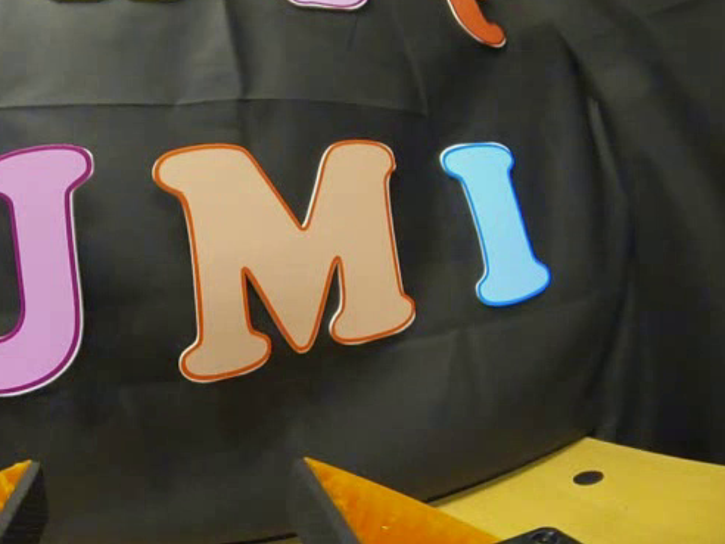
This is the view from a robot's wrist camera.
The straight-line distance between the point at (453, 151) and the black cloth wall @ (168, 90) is 427 mm.
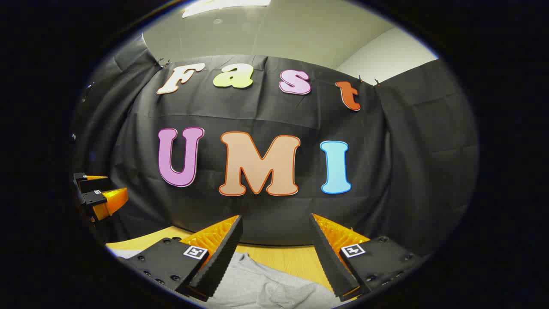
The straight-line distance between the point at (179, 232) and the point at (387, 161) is 1411 mm.
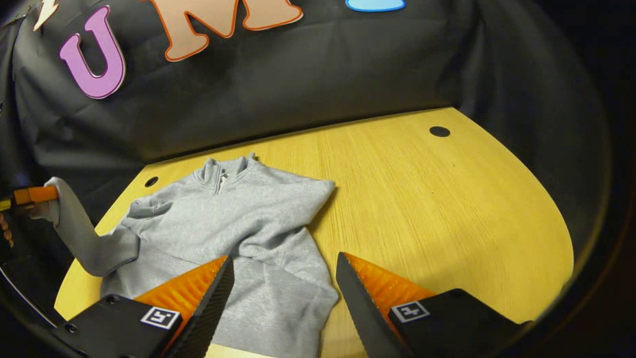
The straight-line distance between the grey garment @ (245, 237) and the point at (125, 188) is 724 mm.
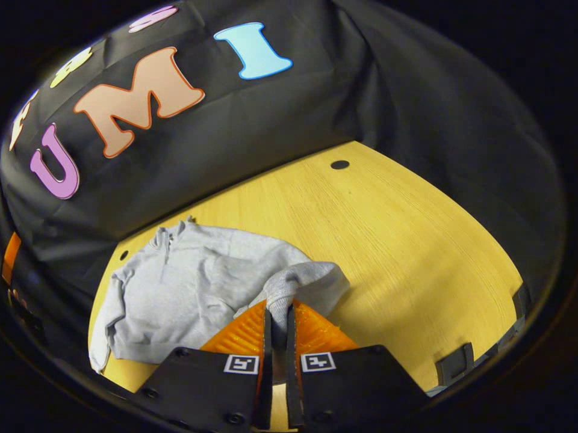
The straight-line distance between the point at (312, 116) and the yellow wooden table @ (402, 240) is 511 mm.
